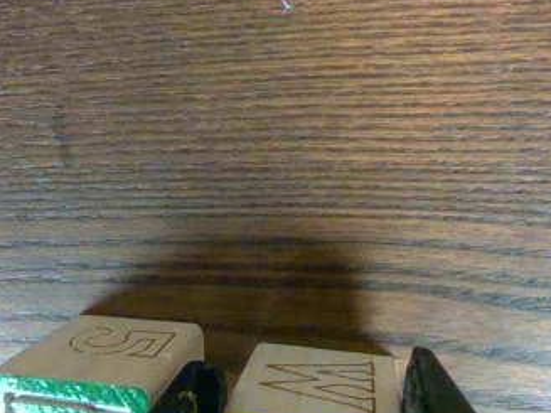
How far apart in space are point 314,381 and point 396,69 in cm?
6.1

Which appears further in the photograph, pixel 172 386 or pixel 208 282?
pixel 208 282

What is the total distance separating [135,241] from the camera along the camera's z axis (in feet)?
0.396

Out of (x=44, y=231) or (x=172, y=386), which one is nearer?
(x=172, y=386)

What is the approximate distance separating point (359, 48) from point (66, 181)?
0.069m

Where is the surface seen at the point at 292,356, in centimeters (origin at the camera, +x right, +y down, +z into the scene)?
(0.3, 2.9, 10.7)

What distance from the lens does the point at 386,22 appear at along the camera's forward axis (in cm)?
10.7

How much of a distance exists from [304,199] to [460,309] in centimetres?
3.9

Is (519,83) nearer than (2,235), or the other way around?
(519,83)

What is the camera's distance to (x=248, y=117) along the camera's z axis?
0.114m

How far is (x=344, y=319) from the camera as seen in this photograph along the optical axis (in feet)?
0.376

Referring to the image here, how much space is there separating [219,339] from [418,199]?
0.052 meters

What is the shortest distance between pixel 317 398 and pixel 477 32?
74 mm

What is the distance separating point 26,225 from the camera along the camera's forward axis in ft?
0.409

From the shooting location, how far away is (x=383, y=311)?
0.113 metres

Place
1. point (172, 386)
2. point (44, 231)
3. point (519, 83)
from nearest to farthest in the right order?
point (172, 386) < point (519, 83) < point (44, 231)

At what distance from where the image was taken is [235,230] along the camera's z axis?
0.117m

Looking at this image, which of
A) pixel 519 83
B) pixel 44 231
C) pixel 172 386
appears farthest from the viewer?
pixel 44 231

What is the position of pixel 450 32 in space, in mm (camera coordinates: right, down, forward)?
(34, -34, 105)

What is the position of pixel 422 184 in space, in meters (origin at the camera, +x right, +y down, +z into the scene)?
(0.030, -0.004, 0.109)

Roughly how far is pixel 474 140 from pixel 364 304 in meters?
0.040

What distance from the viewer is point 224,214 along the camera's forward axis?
11.7 centimetres

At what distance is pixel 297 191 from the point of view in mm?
113
